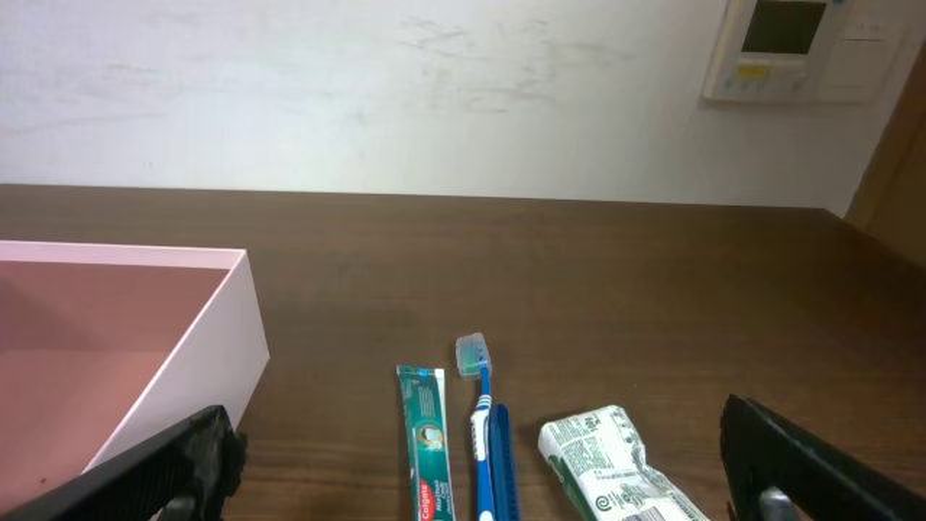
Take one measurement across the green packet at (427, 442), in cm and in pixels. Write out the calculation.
True span ≈ 2.2 cm
Edges: (409, 444), (446, 441)
Span in the image = sqrt((446 - 409)^2 + (444 - 441)^2) = 37 px
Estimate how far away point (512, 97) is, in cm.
56.6
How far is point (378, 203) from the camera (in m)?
0.59
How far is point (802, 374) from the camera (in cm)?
35.9
